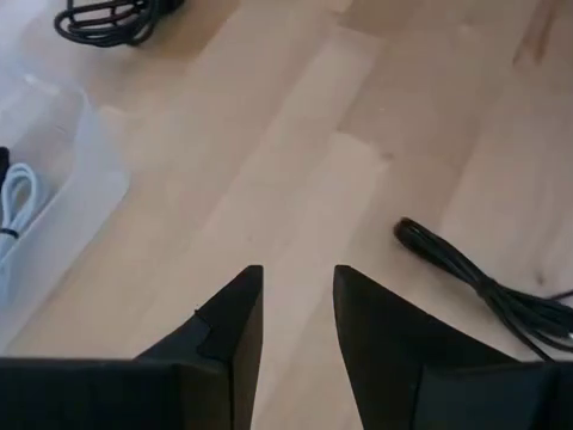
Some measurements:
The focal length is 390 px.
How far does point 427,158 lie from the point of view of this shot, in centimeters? It's about 29 cm away.
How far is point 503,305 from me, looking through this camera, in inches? I'd say 9 in.
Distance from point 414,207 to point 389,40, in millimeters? It comes to 157 mm.
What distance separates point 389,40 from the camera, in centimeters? About 34 cm from the camera.
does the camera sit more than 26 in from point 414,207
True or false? false
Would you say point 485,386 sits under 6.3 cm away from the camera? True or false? true
